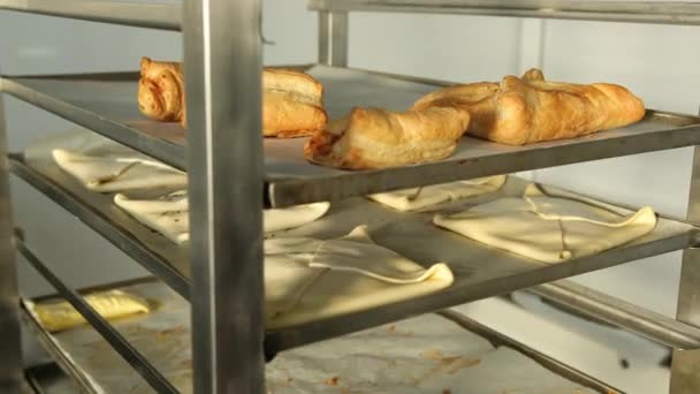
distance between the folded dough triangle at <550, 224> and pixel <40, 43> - 541 mm.
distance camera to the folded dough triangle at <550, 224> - 865 mm.
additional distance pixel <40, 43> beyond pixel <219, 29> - 558 mm.
